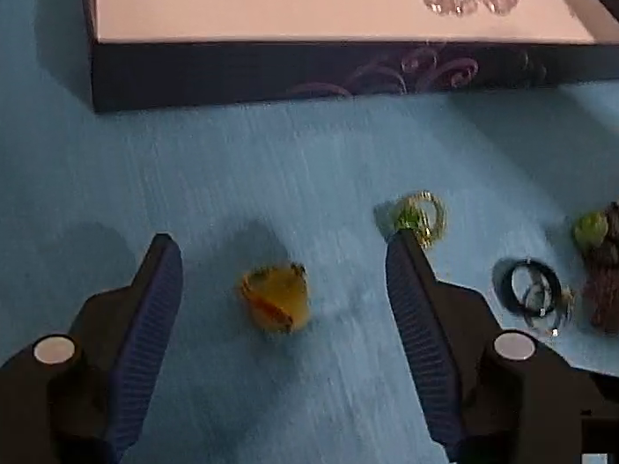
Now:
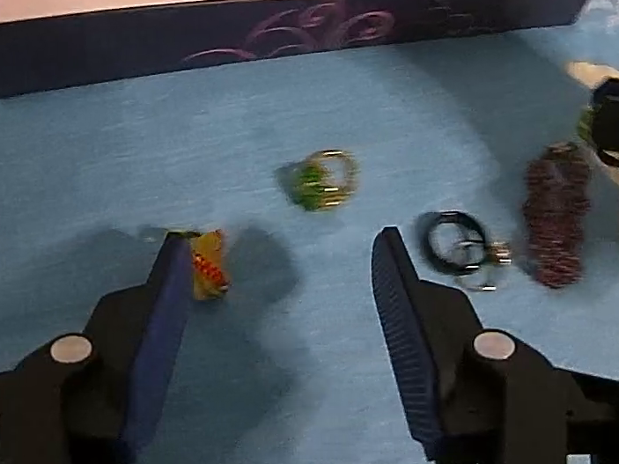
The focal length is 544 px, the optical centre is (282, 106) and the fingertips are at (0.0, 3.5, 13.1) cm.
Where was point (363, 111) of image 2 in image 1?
[451, 156]
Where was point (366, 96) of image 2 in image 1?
[454, 142]
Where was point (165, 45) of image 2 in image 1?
[266, 76]
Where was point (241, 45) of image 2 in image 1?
[341, 82]
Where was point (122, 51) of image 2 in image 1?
[224, 78]
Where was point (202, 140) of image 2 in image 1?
[303, 174]
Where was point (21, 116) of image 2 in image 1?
[121, 135]
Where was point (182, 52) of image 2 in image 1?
[283, 84]
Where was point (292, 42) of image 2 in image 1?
[387, 83]
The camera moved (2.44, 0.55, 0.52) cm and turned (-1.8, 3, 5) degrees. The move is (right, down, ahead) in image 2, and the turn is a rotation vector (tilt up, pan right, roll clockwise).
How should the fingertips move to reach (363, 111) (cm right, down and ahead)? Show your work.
In image 1: (451, 156)
Lens distortion: too large to triangulate
Depth by eye ≈ 19.6 cm
Right of the camera = (x − centre x) × depth / focal length = (363 − 282) × 19.6 / 544 = 2.9 cm
Down from the camera = (y − centre y) × depth / focal length = (111 − 106) × 19.6 / 544 = 0.2 cm
Offset = (right, down, depth) − fingertips = (2.9, 0.2, 19.6) − (0.0, 3.5, 13.1) = (2.9, -3.3, 6.5) cm
Between the fingers? no
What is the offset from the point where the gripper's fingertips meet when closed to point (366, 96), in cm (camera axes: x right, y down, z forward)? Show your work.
In image 1: (454, 142)
Lens distortion: too large to triangulate
Depth by eye ≈ 20.1 cm
Right of the camera = (x − centre x) × depth / focal length = (366 − 282) × 20.1 / 544 = 3.1 cm
Down from the camera = (y − centre y) × depth / focal length = (96 − 106) × 20.1 / 544 = -0.4 cm
Offset = (right, down, depth) − fingertips = (3.1, -0.4, 20.1) − (0.0, 3.5, 13.1) = (3.1, -3.9, 7.0) cm
Between the fingers? no
